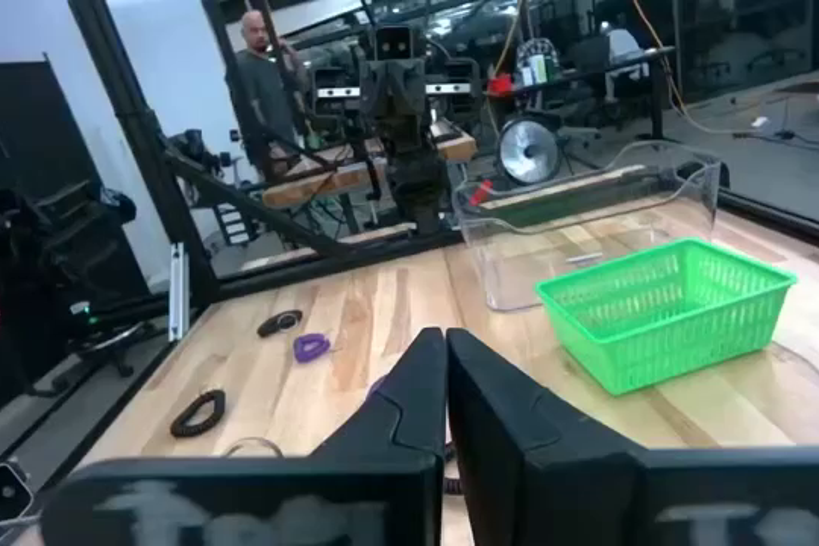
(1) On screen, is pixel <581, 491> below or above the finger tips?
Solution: below
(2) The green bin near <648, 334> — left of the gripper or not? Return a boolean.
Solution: false
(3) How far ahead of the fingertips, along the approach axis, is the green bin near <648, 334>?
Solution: 19.6cm
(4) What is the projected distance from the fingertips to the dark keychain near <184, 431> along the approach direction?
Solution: 27.5cm
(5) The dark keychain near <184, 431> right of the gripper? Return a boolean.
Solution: false
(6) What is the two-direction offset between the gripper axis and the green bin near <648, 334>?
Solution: 15.1cm to the right / 9.9cm down
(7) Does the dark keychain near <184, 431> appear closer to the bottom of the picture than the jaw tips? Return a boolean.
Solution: true
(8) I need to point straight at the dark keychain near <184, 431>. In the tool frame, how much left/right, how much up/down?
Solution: 21.5cm to the left / 24.1cm down
